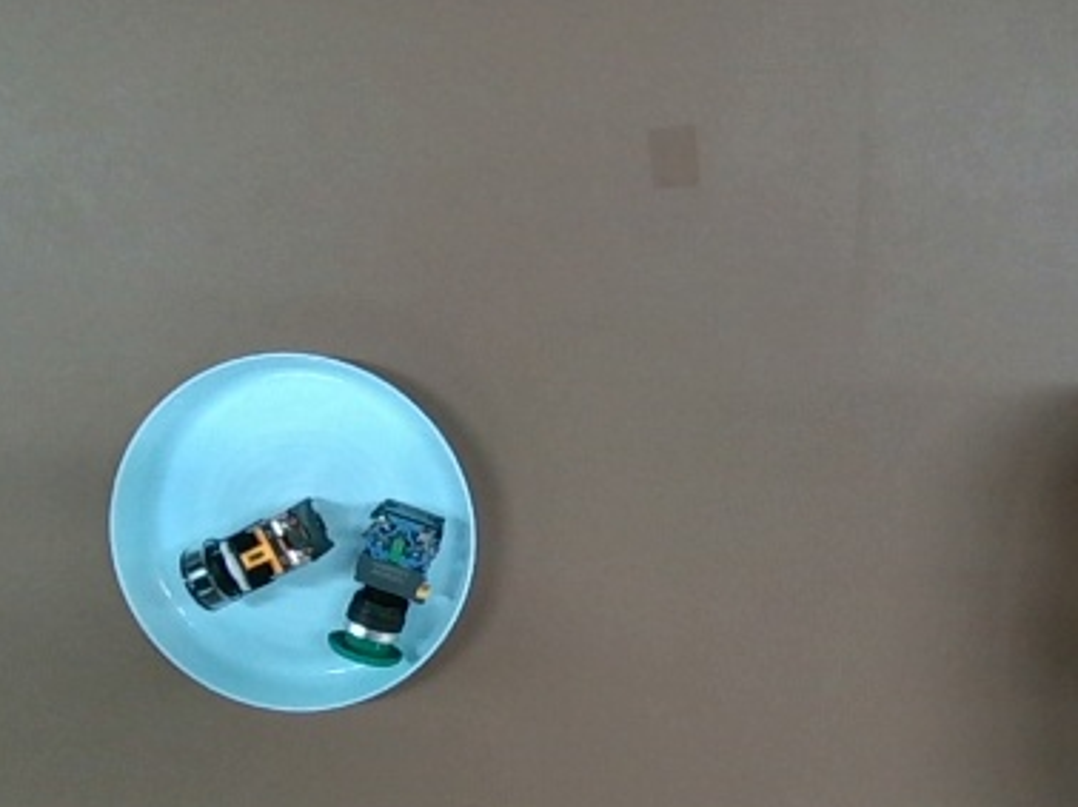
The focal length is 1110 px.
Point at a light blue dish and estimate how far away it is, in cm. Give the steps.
Location: (275, 429)
Endpoints: (162, 402), (424, 664)
Size in the image = sqrt((424 - 162)**2 + (664 - 402)**2) = 371 px
Physical size ~ 18.7 cm
Distance = focal length * physical size / size in the image = 1110 * 18.7 / 371 = 55.9 cm
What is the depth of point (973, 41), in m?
0.54
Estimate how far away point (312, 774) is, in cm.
59.2
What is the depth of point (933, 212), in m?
0.55
